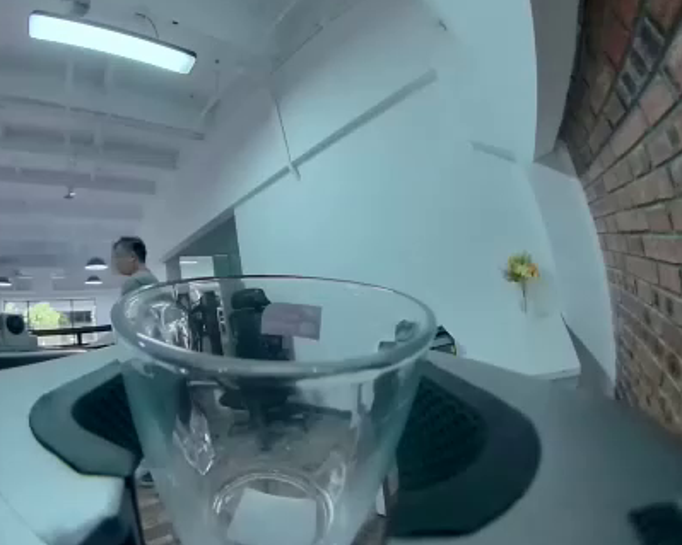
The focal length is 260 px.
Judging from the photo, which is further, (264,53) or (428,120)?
(264,53)

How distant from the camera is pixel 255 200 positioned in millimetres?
2307

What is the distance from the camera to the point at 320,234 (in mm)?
1892

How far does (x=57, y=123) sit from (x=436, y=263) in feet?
14.41

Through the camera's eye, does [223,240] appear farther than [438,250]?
Yes

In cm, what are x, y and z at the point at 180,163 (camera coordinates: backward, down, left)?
(-325.9, -166.2, 250.3)

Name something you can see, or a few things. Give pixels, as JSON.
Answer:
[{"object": "cup", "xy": [274, 446]}]

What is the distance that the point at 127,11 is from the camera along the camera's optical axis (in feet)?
2.63

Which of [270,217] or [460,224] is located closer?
[460,224]

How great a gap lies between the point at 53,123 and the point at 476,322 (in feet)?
15.44

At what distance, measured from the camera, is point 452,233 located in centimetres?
137.3

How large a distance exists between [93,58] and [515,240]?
11.746ft

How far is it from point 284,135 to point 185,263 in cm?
468.0

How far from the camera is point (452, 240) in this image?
137.9cm

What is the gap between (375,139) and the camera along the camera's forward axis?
152.8 centimetres

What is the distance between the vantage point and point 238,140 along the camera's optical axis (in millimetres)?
2282

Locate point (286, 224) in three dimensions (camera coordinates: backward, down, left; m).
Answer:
(-2.083, -0.391, 0.448)

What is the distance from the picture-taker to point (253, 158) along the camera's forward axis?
7.082 ft
